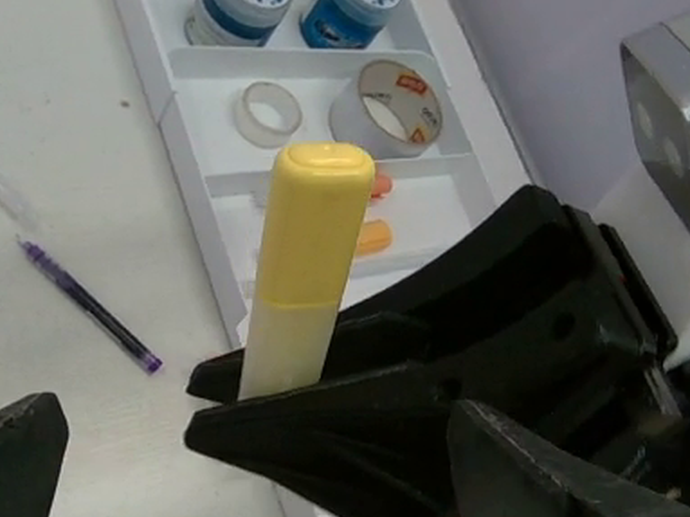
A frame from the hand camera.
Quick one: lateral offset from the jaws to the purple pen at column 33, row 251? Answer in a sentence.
The sideways correction needed to align the end effector with the purple pen is 15.2 cm left.
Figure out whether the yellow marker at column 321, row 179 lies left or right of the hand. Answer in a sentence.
With respect to the fingers, the yellow marker at column 321, row 179 is located on the right.
